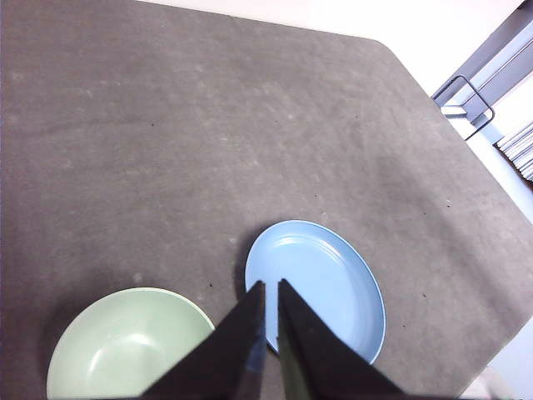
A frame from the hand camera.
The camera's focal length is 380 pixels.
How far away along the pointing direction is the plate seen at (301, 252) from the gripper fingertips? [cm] Approximately 35.2 centimeters.
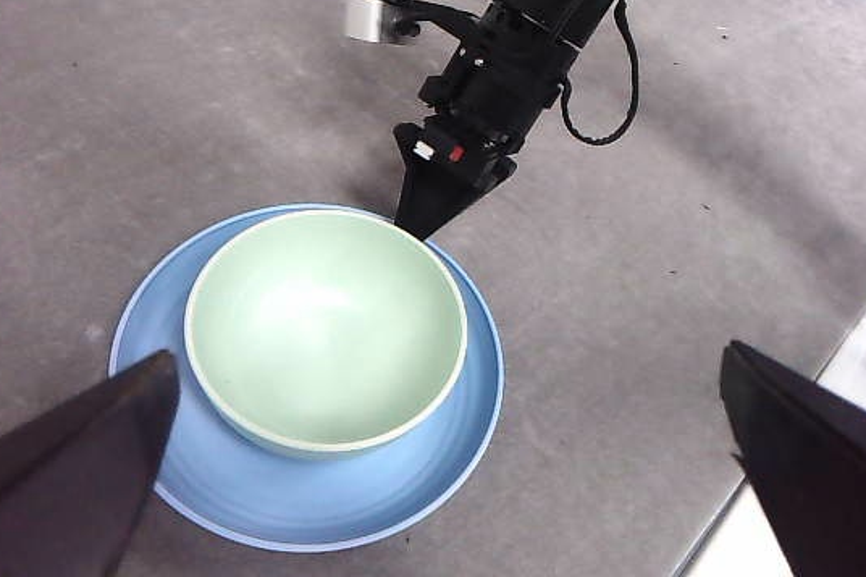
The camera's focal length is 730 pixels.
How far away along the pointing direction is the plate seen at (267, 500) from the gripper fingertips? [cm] Approximately 15.0 centimeters.
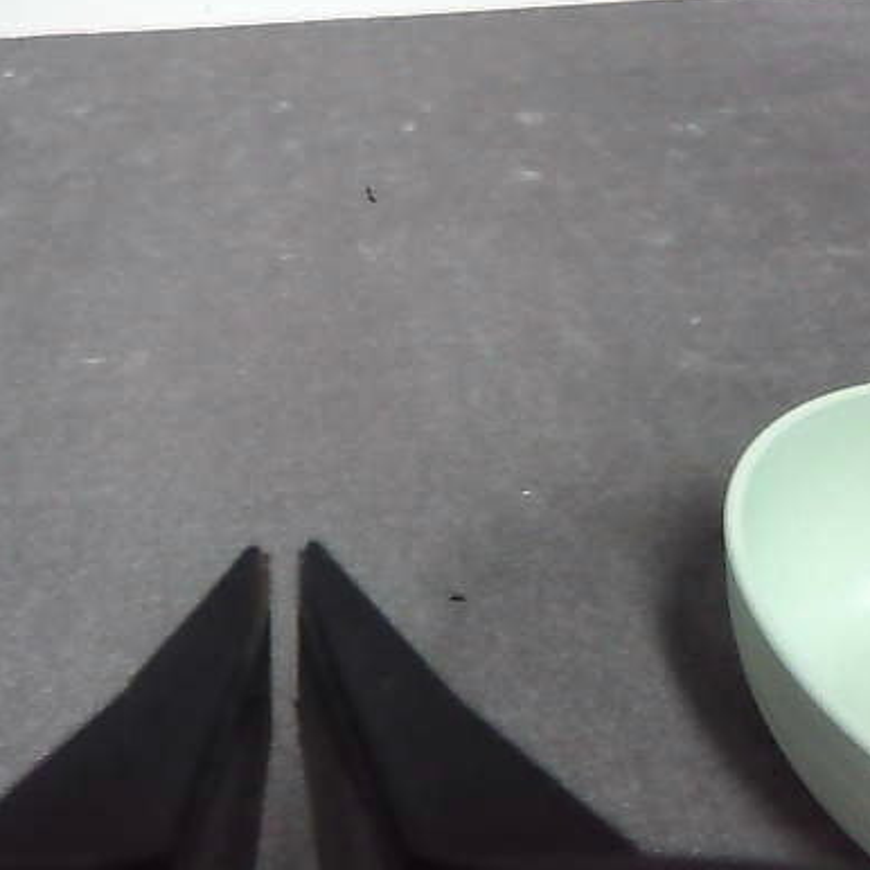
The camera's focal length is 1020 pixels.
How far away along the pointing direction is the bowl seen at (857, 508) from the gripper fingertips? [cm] Approximately 11.6 centimeters.
